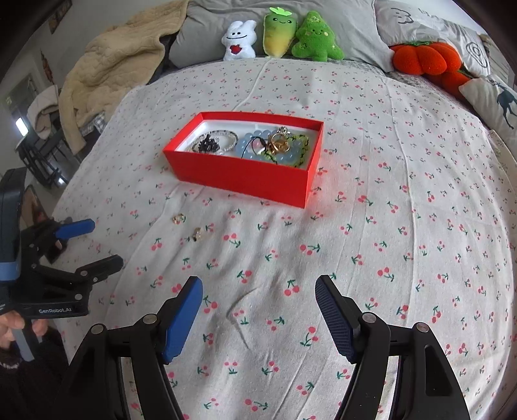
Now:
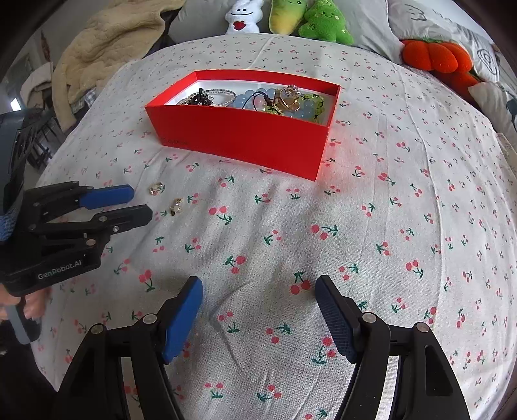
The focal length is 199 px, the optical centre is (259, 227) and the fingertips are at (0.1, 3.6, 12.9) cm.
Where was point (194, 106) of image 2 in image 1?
[204, 154]
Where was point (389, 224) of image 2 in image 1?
[364, 239]
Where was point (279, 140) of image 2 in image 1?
[273, 180]
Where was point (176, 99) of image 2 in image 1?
[188, 140]
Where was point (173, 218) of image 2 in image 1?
[195, 243]
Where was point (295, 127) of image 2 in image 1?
[284, 171]
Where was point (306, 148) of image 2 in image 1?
[294, 185]
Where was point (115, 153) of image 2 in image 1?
[138, 187]
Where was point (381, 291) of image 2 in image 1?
[356, 293]
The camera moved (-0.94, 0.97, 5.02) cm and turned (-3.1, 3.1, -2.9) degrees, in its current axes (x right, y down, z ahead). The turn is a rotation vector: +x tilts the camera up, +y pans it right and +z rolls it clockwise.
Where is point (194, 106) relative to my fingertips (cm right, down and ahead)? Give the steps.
In image 1: (204, 154)
Lens distortion: too large to triangulate
Depth by eye ~ 13.5 cm
Right of the camera ~ -5.3 cm
Down from the camera ~ -9.9 cm
Offset = (right, down, depth) - fingertips = (-5.3, -9.9, 13.5) - (0.1, 3.6, 12.9) = (-5.4, -13.5, 0.6) cm
Would the fingertips close on that exact spot? no
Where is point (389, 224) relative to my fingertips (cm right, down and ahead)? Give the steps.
In image 1: (364, 239)
Lens distortion: too large to triangulate
Depth by eye ~ 13.3 cm
Right of the camera ~ 10.2 cm
Down from the camera ~ -0.2 cm
Offset = (right, down, depth) - fingertips = (10.2, -0.2, 13.3) - (0.1, 3.6, 12.9) = (10.1, -3.8, 0.4) cm
Would the fingertips close on that exact spot? no
